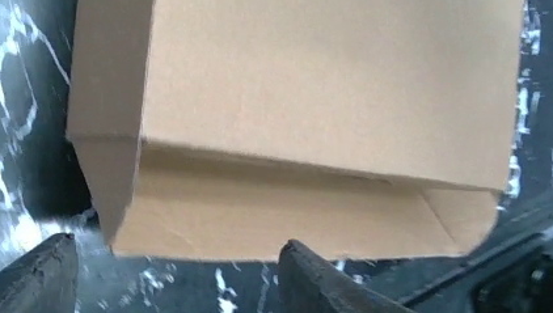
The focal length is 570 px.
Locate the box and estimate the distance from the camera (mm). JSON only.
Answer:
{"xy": [320, 59], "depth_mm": 242}

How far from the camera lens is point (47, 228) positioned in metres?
0.223

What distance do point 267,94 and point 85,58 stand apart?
73 millimetres

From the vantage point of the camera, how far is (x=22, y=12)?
0.699 feet

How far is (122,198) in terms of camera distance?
191mm

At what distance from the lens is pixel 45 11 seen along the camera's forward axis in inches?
8.65

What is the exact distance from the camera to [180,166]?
0.248 m

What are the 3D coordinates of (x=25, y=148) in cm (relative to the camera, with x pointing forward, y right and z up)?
(21.5, -10.0, 0.3)

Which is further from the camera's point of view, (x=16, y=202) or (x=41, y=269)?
(x=16, y=202)

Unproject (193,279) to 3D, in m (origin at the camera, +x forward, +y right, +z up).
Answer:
(0.279, -0.042, -0.062)

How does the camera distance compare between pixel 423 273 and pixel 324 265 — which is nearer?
pixel 324 265

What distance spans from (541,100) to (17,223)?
48.7cm

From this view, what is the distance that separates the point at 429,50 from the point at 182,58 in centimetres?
15.2

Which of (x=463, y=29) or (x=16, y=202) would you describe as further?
(x=463, y=29)

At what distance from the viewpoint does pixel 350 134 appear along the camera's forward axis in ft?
0.847

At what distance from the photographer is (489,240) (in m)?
0.500

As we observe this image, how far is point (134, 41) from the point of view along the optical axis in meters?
0.189

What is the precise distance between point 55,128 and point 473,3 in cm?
23.3
